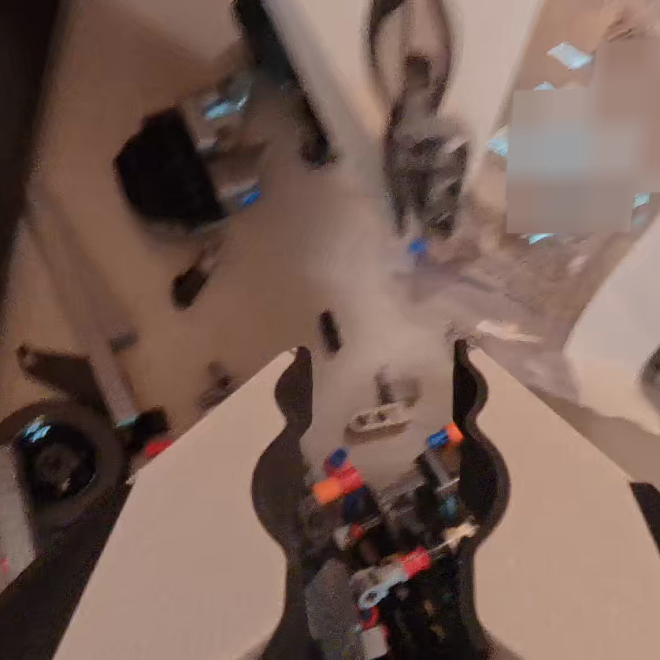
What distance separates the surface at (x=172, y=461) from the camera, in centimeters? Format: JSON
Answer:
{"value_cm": 9.7}
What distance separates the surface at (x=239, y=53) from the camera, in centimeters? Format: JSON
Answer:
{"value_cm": 30.8}
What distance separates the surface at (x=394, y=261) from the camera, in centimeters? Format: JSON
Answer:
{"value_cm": 27.3}
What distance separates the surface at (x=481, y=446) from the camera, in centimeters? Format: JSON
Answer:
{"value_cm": 9.9}
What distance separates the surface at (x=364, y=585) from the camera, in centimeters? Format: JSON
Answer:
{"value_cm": 17.2}
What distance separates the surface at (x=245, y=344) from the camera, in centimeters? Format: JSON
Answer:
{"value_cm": 24.9}
